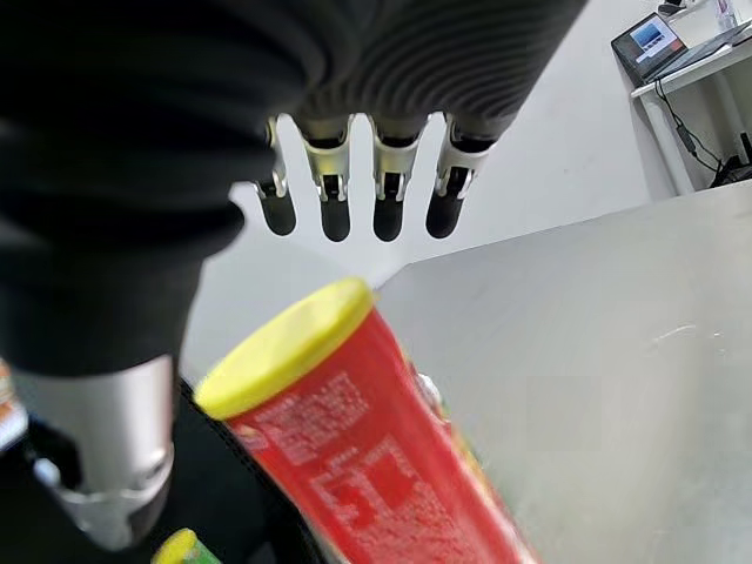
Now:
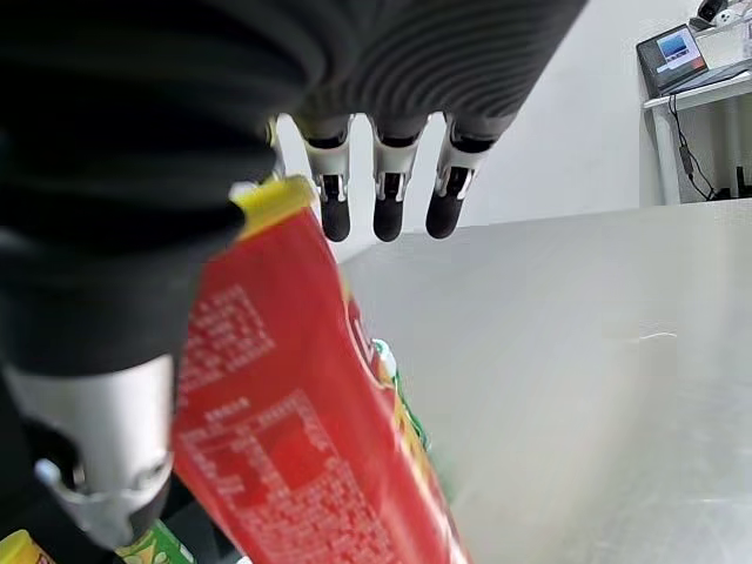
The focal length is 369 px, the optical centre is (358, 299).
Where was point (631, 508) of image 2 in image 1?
[682, 495]
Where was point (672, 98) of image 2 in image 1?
[658, 83]
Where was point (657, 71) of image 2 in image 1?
[637, 61]
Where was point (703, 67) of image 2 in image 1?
[682, 48]
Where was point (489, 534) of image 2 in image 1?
[555, 539]
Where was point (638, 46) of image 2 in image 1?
[613, 43]
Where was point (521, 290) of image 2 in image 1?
[544, 302]
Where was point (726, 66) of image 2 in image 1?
[705, 42]
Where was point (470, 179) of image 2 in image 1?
on the gripper
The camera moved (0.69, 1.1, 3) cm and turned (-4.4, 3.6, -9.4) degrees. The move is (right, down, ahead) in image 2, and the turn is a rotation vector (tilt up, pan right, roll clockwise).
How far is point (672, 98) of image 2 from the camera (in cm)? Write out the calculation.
In image 1: (658, 83)
Lens distortion: small
Corrected for the turn = (658, 83) rotated by (4.4, -3.6, 9.4) degrees = (666, 106)
Shift in y = 106 − 98 = 8 px, too small to triangulate
Estimated depth ≈ 107.6 cm
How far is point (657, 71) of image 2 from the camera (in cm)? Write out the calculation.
In image 1: (637, 61)
Lens distortion: small
Corrected for the turn = (637, 61) rotated by (4.4, -3.6, 9.4) degrees = (651, 80)
Shift in y = 80 − 71 = 9 px, too small to triangulate
Estimated depth ≈ 107.8 cm
